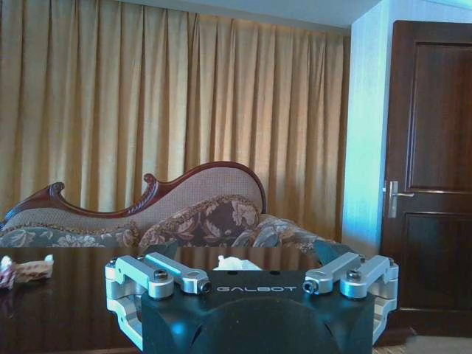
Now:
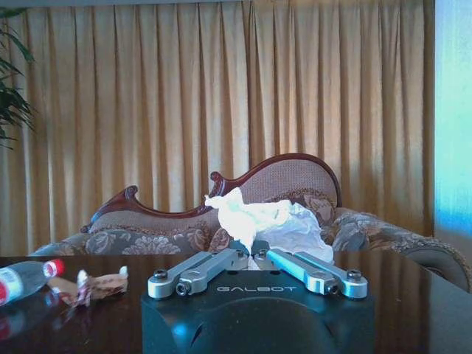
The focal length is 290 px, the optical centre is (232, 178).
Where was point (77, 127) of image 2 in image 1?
out of view
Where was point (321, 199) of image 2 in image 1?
[247, 205]
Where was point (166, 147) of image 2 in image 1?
[99, 145]
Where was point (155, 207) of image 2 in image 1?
[82, 206]
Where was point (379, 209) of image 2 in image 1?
[299, 217]
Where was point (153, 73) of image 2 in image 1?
[90, 68]
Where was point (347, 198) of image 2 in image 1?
[273, 206]
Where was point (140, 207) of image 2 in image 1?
[66, 205]
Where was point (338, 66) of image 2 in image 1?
[272, 86]
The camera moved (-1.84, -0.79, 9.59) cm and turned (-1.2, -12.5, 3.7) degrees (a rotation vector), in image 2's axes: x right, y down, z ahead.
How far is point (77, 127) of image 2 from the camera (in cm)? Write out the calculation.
Match in image 1: out of view, so can't triangulate
Depth ≈ 240.9 cm
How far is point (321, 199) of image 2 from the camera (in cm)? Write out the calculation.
Match in image 1: (247, 205)
Lens distortion: small
Without the rotation = (247, 205) rotated by (1.2, 12.5, -3.7) degrees = (314, 197)
Shift in x = 314 - 321 = -7 px, too small to triangulate
Depth ≈ 162.8 cm
